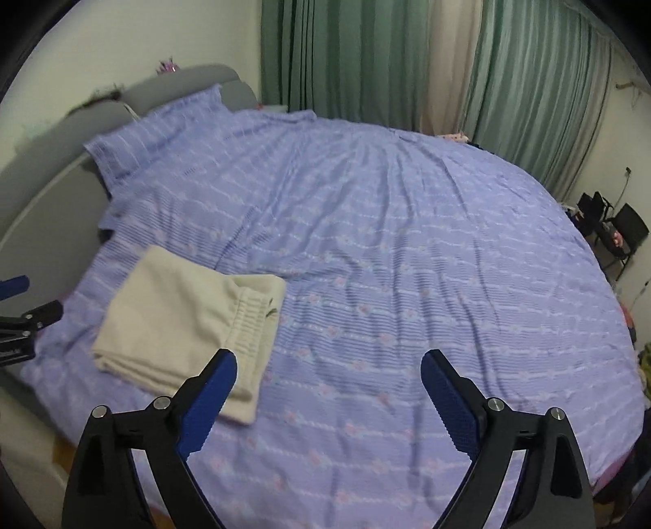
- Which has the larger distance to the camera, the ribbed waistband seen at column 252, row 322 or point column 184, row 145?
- I think point column 184, row 145.
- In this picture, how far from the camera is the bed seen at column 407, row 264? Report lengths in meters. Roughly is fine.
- It's roughly 0.49 meters from the lens.
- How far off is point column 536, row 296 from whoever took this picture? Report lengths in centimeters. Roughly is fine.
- I'd say 45 centimeters.
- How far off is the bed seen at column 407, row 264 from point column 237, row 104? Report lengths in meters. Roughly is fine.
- I'd say 1.23 meters.
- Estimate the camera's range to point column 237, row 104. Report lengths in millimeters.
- 1032 millimeters, roughly.
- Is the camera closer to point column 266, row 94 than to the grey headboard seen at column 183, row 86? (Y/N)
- N
